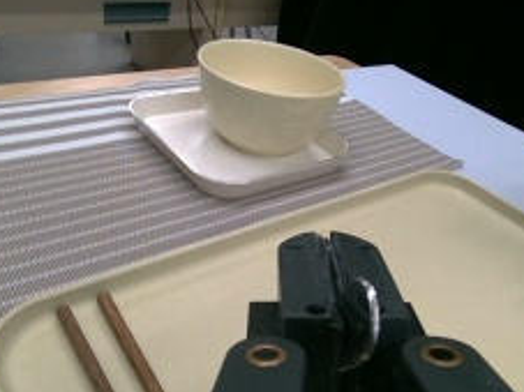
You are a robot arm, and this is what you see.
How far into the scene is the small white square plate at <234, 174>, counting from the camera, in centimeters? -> 38.7 cm
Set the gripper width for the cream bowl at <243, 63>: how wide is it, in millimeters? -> 102 mm
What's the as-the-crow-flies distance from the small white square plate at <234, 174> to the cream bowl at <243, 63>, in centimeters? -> 12.0 cm
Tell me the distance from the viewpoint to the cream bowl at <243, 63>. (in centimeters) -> 44.3 cm
